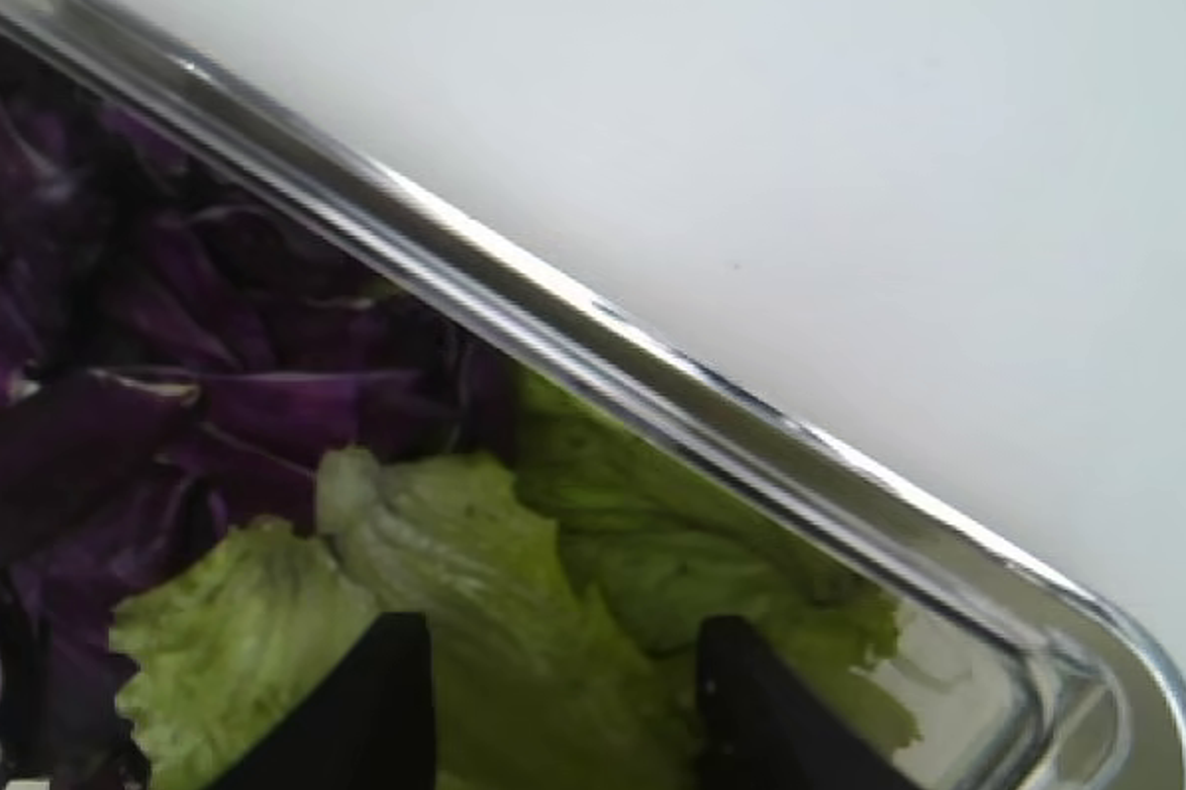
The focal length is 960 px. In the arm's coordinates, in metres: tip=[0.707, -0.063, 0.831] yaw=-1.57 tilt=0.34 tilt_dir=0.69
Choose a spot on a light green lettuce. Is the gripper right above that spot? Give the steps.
Light green lettuce: pixel (523, 571)
Where the gripper would land: (568, 684)
Offset right in the picture ~ -0.006 m
Offset up in the picture ~ 0.014 m
Picture right, in the arm's axes = (cos(yaw), sin(yaw)) = (cos(-1.57), sin(-1.57)) = (0.001, -1.000)
Picture up, in the arm's axes = (-sin(yaw), cos(yaw)) = (1.000, 0.001)
Move = offset right * picture right + offset up * picture up = -0.006 * (0.001, -1.000) + 0.014 * (1.000, 0.001) = (0.014, 0.006) m
Target = tip + move = (0.707, -0.063) + (0.014, 0.006) = (0.721, -0.057) m
Distance to move = sqrt(0.014**2 + 0.006**2) = 0.015 m
Lined up (within 0.02 m)? 0.015 < 0.02, so yes
